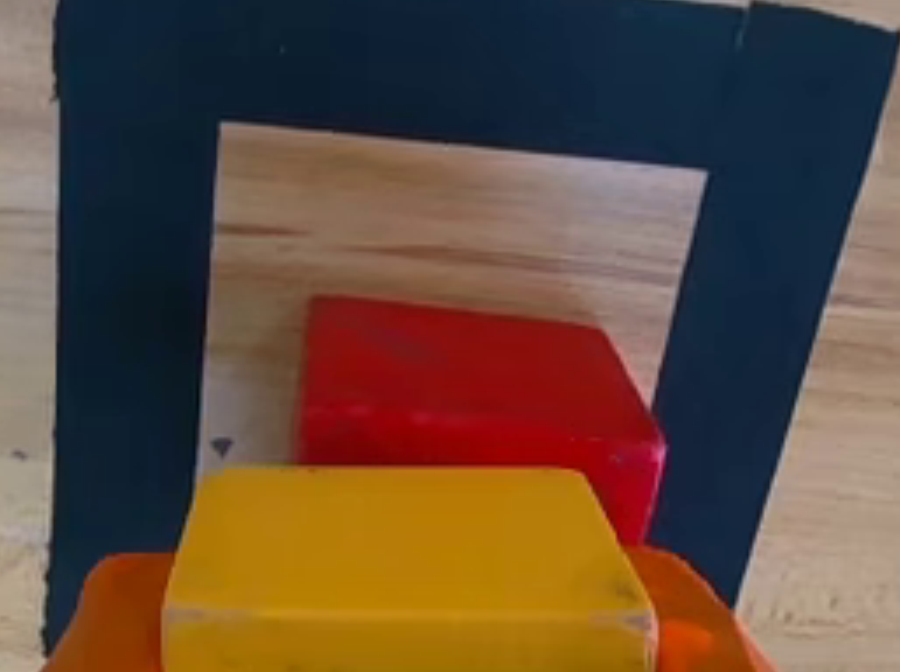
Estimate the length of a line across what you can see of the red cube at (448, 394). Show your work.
Physical span ≈ 4.2 cm
Opposite edges: (307, 360), (664, 447)
Apparent span = √((664 - 307)² + (447 - 360)²) = 367 px
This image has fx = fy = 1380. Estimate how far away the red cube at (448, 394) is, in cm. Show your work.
Distance from the camera = focal length · physical span / apparent span = 1380 · 4.2 / 367 = 15.8 cm
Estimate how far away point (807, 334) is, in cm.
18.5
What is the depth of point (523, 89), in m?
0.170
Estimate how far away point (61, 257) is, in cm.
17.9
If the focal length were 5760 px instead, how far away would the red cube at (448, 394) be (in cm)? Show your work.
Distance from the camera = focal length · physical span / apparent span = 5760 · 4.2 / 367 = 65.9 cm
